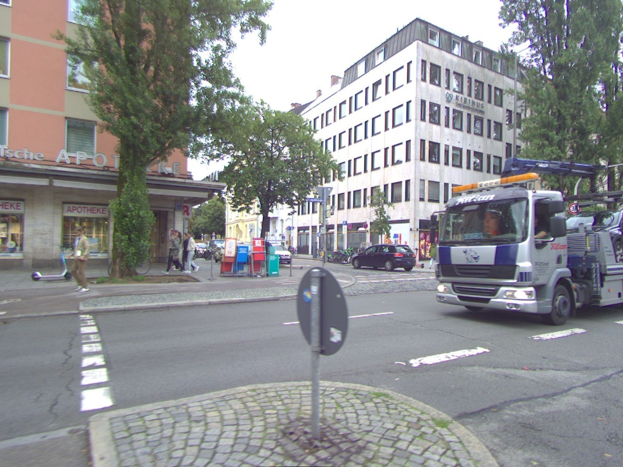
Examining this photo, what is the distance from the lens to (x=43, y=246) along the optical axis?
16.5 meters

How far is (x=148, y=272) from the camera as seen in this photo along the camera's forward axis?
49.7 ft

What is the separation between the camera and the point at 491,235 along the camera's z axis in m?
8.17

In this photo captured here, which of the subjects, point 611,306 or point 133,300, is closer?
point 133,300

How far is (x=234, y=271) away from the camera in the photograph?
16.0 meters

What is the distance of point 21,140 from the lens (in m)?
16.0

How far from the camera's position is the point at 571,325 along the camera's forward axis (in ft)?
23.3

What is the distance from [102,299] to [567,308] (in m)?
10.3

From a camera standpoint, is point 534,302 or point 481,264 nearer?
point 534,302

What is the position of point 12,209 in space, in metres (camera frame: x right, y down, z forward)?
(-12.91, -0.98, 16.15)

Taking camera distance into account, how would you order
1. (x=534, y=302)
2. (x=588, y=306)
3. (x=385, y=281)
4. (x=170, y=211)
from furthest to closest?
(x=170, y=211), (x=385, y=281), (x=588, y=306), (x=534, y=302)

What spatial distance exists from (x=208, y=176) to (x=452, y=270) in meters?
15.1

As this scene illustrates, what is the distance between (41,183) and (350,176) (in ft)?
96.9

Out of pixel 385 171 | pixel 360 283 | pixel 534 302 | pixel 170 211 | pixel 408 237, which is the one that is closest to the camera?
pixel 534 302

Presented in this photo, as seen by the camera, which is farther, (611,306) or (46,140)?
(46,140)

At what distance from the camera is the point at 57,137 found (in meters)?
16.6

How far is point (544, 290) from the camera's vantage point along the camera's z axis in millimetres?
7402

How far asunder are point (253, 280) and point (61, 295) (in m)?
6.11

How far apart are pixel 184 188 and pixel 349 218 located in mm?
24886

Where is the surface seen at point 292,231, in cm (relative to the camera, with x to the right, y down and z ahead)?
(-271, -21, 5351)

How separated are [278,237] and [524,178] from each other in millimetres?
50862

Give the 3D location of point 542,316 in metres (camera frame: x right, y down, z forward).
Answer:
(4.80, 1.65, 8.10)

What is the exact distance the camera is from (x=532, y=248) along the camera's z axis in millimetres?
7439
